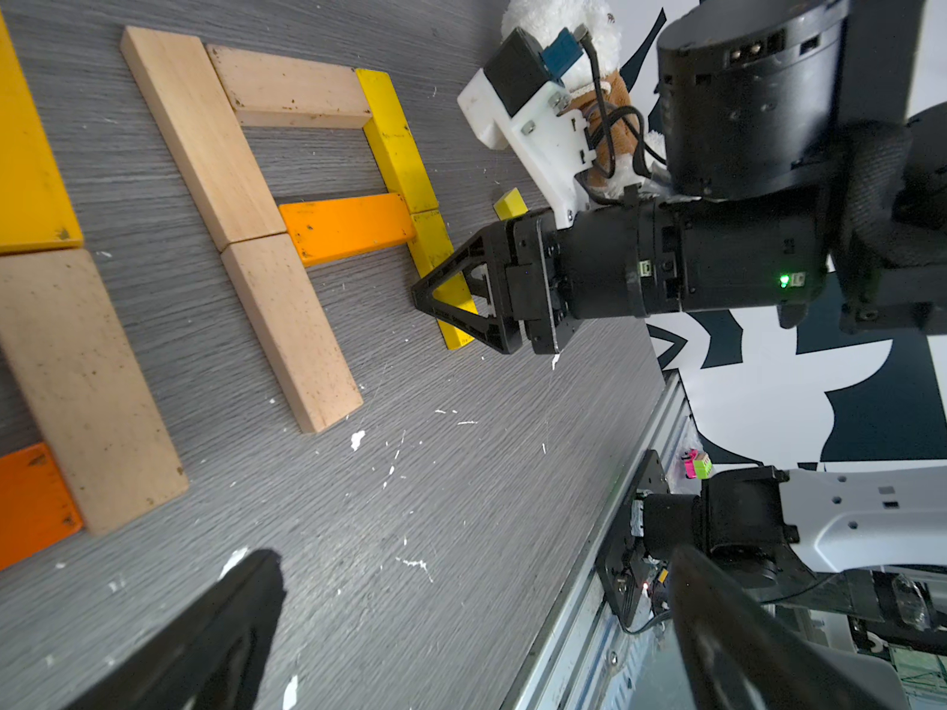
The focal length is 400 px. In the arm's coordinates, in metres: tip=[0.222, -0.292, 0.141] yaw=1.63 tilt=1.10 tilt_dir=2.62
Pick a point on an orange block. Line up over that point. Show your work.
Orange block: at (0, 523)
Where the gripper would land: (253, 547)
Error right in the picture ≈ -0.079 m
Error up in the picture ≈ 0.010 m
Picture right, in the arm's axes = (cos(yaw), sin(yaw)) = (cos(1.63), sin(1.63)) = (-0.059, 0.998)
Picture up, in the arm's axes = (-sin(yaw), cos(yaw)) = (-0.998, -0.059)
Move = error right · picture right + error up · picture up = -0.079 · (-0.059, 0.998) + 0.010 · (-0.998, -0.059) = (-0.005, -0.079) m
New position = tip + move = (0.222, -0.292) + (-0.005, -0.079) = (0.217, -0.371) m
Distance to move = √((-0.005)² + (-0.079)²) = 0.079 m
Lined up before moving (within 0.02 m)? 0.079 ≥ 0.02, so no
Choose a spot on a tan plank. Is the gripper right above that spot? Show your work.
Tan plank: at (48, 308)
Where the gripper would land: (253, 547)
Error right in the picture ≈ -0.085 m
Error up in the picture ≈ 0.071 m
Picture right, in the arm's axes = (cos(yaw), sin(yaw)) = (cos(1.63), sin(1.63)) = (-0.059, 0.998)
Picture up, in the arm's axes = (-sin(yaw), cos(yaw)) = (-0.998, -0.059)
Move = error right · picture right + error up · picture up = -0.085 · (-0.059, 0.998) + 0.071 · (-0.998, -0.059) = (-0.066, -0.089) m
New position = tip + move = (0.222, -0.292) + (-0.066, -0.089) = (0.156, -0.381) m
Distance to move = √((-0.066)² + (-0.089)²) = 0.111 m
Lined up (within 0.02 m)? 0.111 ≥ 0.02, so no
